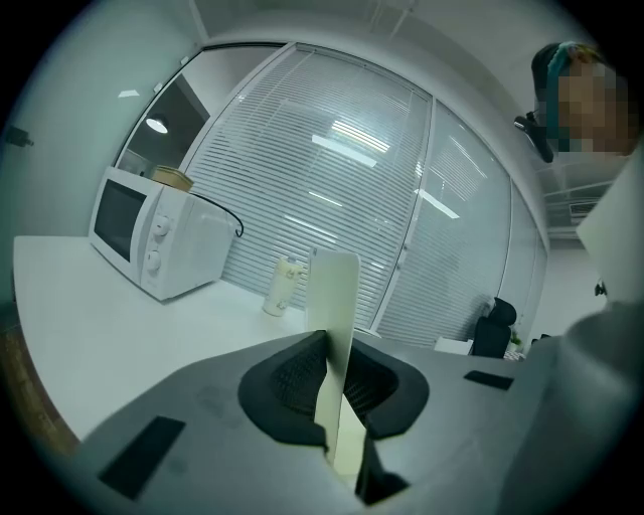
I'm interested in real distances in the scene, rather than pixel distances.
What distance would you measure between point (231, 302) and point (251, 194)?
0.425m

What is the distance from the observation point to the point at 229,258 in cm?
55.6

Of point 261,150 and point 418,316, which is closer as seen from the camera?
point 261,150

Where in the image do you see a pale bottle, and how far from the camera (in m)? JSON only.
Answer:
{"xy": [284, 287], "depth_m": 0.452}

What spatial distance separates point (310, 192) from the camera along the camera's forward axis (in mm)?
601

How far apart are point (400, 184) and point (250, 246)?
0.742 m

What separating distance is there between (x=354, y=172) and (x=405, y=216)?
1.025 ft

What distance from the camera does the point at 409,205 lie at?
66.2 cm

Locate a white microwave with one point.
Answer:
(152, 242)

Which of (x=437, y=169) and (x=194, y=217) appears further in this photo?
(x=437, y=169)

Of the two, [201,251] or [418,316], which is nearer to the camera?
[201,251]

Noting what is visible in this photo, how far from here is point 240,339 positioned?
29.3 centimetres

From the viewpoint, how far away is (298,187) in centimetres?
59.3

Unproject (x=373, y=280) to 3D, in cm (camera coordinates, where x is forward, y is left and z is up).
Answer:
(65.8, -21.9, -10.4)

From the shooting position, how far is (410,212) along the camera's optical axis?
0.662 m

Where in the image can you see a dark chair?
(493, 327)

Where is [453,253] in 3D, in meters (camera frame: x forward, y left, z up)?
(0.714, -0.730, 0.017)

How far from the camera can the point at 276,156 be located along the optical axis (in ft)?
1.875

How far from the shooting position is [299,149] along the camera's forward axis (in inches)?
22.96

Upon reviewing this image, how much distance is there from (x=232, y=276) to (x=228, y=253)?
9.1cm
